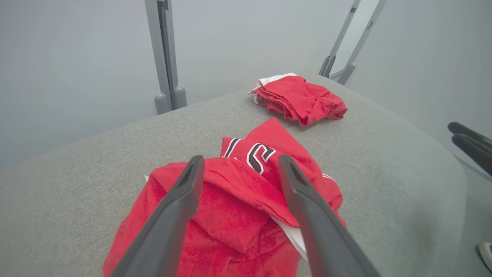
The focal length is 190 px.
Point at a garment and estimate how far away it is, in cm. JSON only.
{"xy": [293, 97], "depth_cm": 35.5}
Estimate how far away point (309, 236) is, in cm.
6.8
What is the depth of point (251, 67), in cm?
79.7
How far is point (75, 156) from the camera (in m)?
0.265
